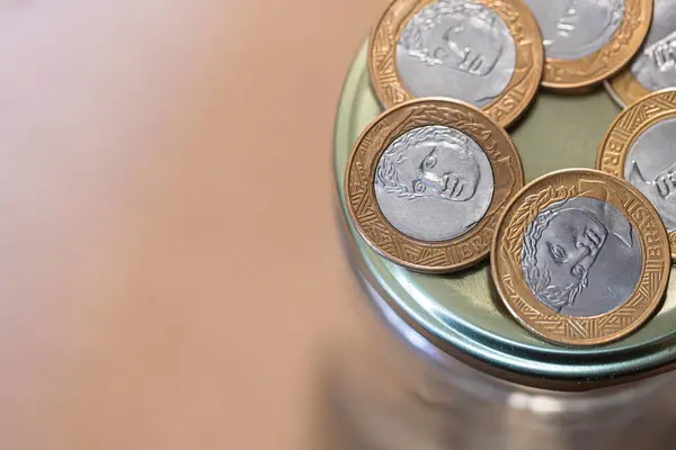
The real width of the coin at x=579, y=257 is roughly 2.6 centimetres.
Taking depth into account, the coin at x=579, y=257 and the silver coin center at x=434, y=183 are 2.4 centimetres apart.
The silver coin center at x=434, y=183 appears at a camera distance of 16.0 centimetres.
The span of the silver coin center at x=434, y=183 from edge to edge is 1.8 centimetres.
